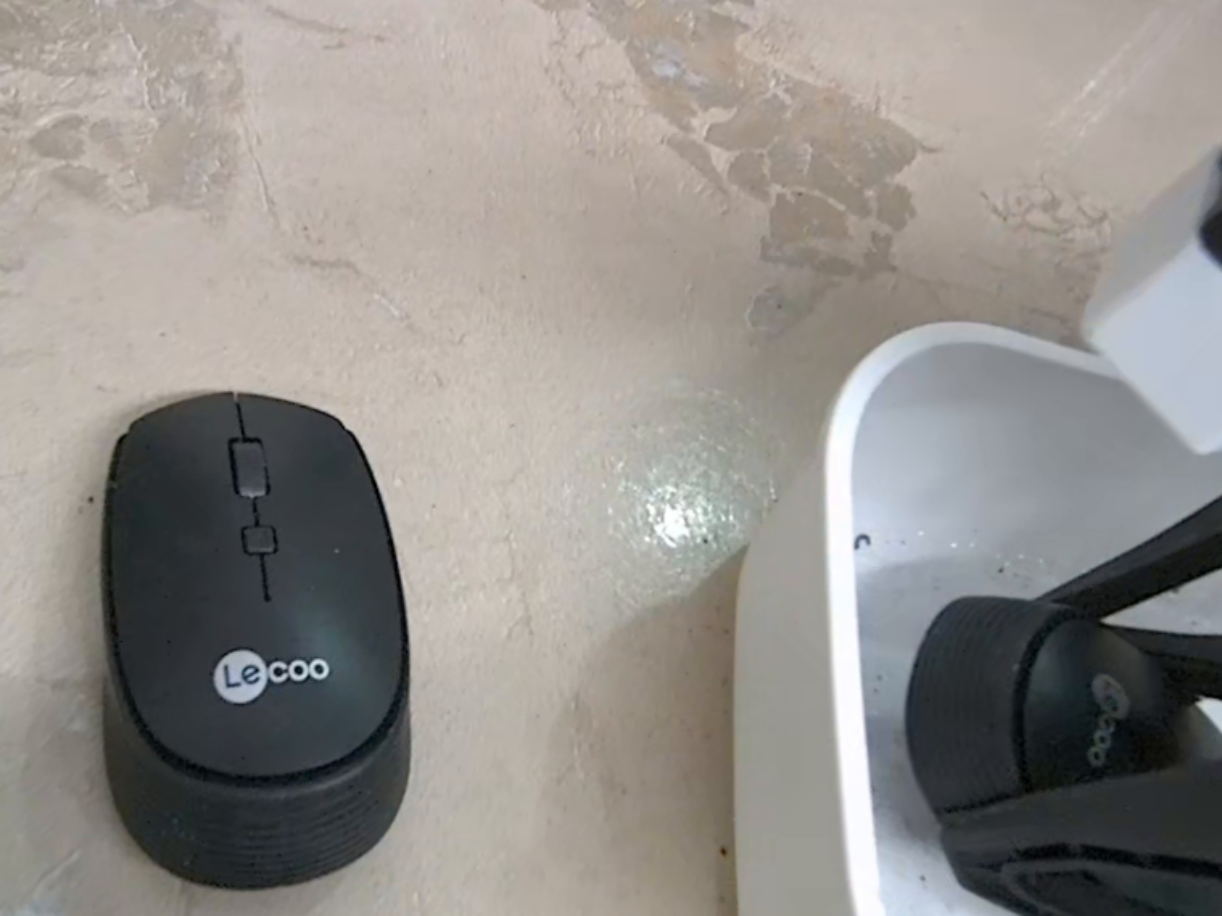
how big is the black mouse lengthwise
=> 9.5cm
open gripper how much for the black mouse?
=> 5.4cm
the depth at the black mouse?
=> 20.1cm
